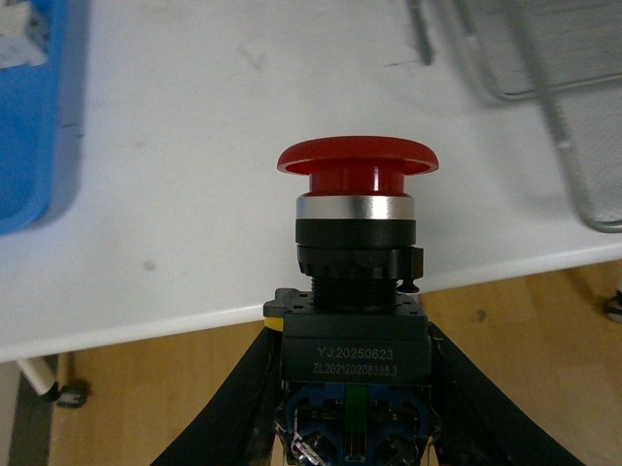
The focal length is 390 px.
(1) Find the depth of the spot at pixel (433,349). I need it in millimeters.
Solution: Around 84 mm
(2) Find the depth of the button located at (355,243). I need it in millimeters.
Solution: Around 82 mm
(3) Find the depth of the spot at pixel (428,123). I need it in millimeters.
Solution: Around 326 mm
